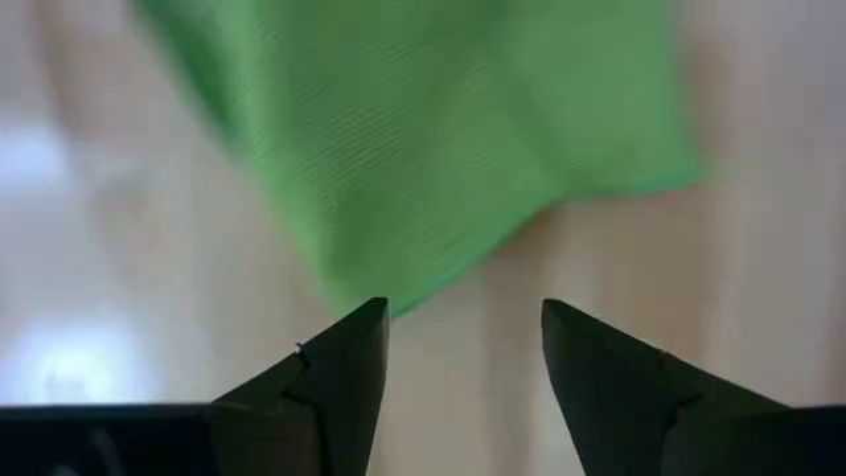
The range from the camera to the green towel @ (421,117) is 140mm.
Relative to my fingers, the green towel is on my left.
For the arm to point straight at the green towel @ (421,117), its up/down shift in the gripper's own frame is 46mm up.
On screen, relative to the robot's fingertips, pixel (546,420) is lower.
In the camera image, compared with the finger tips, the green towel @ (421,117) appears higher.
